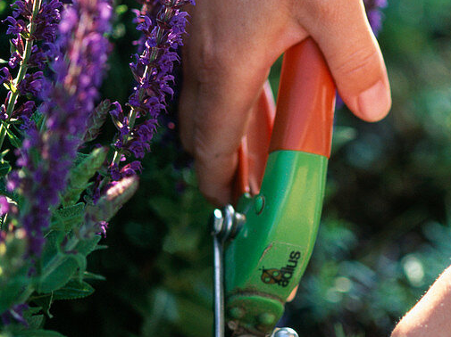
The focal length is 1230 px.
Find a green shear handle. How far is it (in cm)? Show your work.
Position in the image: (281, 194)
Endpoints: (248, 330), (316, 47)
Size in pixels = sqrt((316 - 248)^2 + (330 - 47)^2) = 291 px
True size ≈ 12.6 cm
Distance from the camera = focal length * true size / size in pixels = 1230 * 12.6 / 291 = 53.3 cm
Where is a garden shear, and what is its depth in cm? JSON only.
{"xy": [254, 327], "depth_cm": 53.9}
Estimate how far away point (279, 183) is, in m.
0.53
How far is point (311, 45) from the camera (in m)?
0.55
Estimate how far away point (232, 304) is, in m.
0.54
